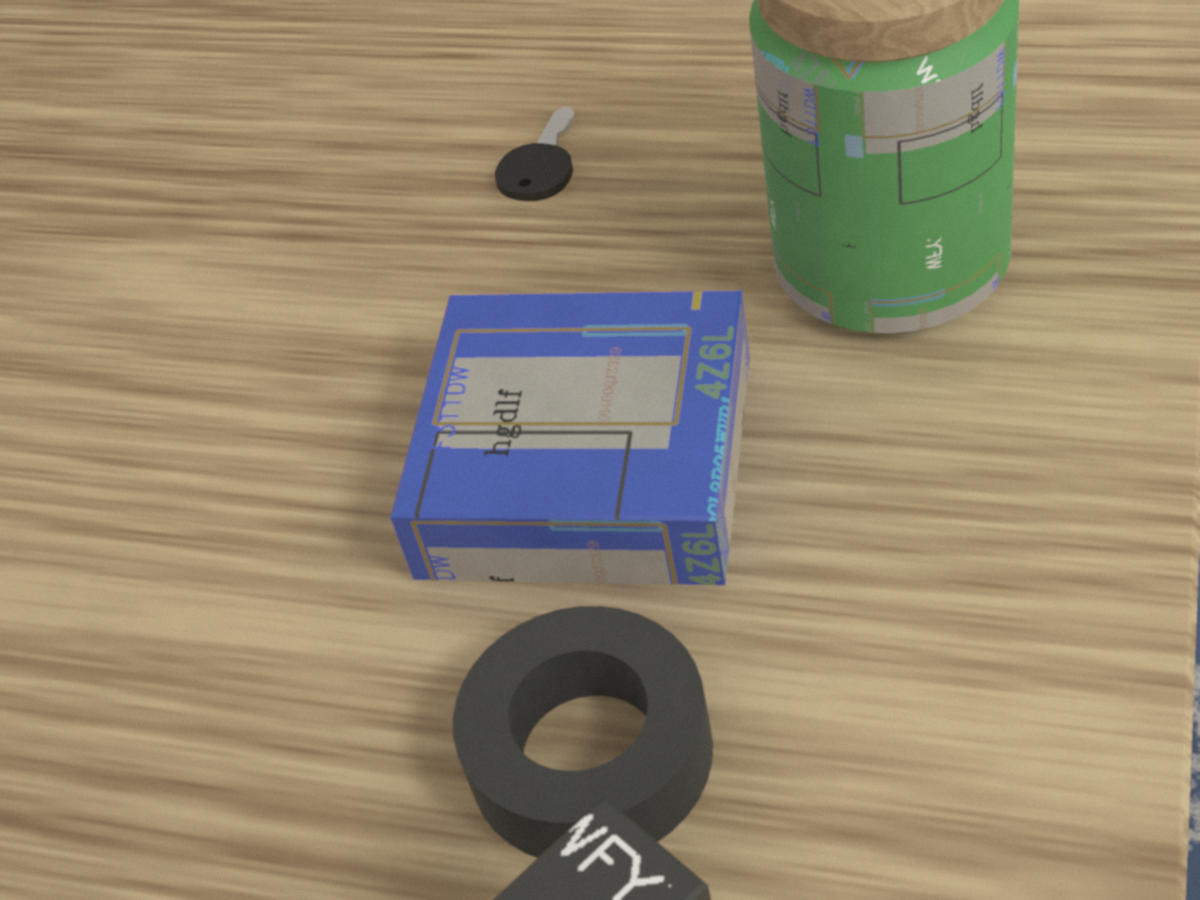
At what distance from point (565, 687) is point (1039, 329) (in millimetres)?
167

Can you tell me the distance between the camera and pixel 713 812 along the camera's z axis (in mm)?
399

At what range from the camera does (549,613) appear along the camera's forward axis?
419 millimetres

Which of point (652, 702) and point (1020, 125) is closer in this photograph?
point (652, 702)

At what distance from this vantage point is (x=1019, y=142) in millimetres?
533

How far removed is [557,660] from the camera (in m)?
0.412

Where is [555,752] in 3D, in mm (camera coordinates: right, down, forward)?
(-10, 71, 416)

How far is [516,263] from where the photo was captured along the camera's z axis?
531 millimetres

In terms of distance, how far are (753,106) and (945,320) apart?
0.121 m

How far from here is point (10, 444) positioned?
512mm

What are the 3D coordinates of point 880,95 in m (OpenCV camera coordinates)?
(0.067, -0.084, 0.422)

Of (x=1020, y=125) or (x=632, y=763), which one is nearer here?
(x=632, y=763)

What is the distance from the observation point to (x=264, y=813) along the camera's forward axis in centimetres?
41.6

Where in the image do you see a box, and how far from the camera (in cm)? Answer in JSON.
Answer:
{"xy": [578, 440], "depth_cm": 44.3}

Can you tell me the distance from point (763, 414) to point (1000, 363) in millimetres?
65

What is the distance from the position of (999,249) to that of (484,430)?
0.148 m

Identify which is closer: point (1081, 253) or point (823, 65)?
point (823, 65)

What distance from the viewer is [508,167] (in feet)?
1.825

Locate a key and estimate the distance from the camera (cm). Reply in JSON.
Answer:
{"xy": [538, 164], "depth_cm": 55.5}
